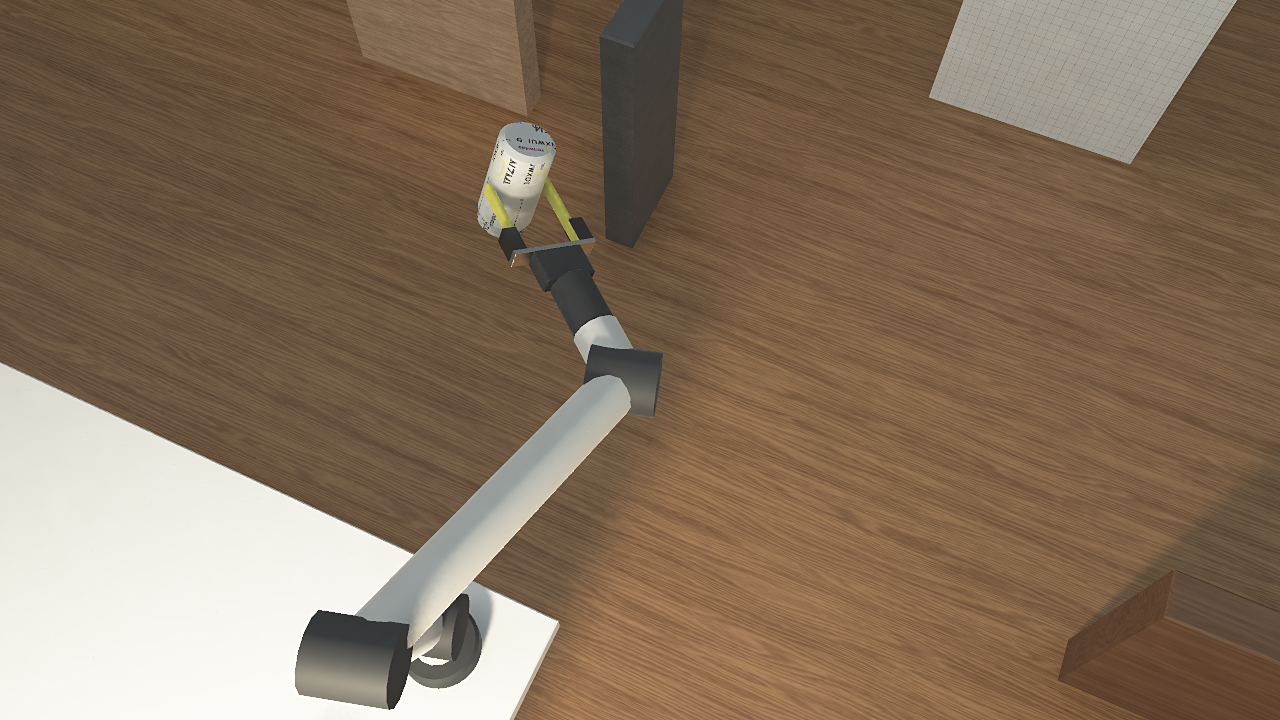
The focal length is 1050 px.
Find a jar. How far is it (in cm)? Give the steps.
Pixel: (517, 175)
Opposite edges: (487, 172), (541, 188)
Size in the image = √((541 − 487)² + (188 − 172)²) = 56 px
True size ≈ 6.7 cm
Distance from the camera = focal length × true size ÷ size in the image = 1050 × 6.7 ÷ 56 = 125.6 cm
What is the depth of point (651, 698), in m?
1.83
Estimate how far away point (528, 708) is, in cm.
182.1
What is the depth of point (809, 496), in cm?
201.5
